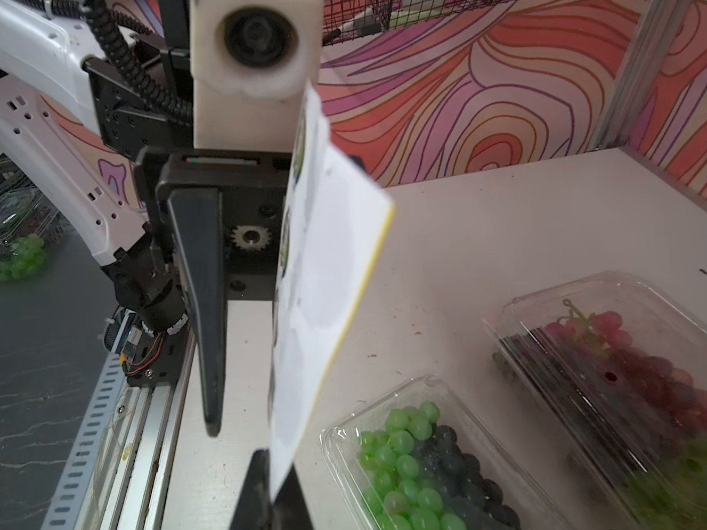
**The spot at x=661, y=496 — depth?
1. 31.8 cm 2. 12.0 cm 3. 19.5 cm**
1

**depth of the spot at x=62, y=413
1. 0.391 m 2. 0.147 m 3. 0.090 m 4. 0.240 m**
1

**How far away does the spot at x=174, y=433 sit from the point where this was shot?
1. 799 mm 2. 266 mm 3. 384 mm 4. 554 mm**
3

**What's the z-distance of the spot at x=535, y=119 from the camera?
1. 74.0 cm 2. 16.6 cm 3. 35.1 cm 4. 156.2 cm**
1

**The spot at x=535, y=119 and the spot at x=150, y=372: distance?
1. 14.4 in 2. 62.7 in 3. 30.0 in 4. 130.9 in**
3

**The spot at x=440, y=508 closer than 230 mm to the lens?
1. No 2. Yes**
1

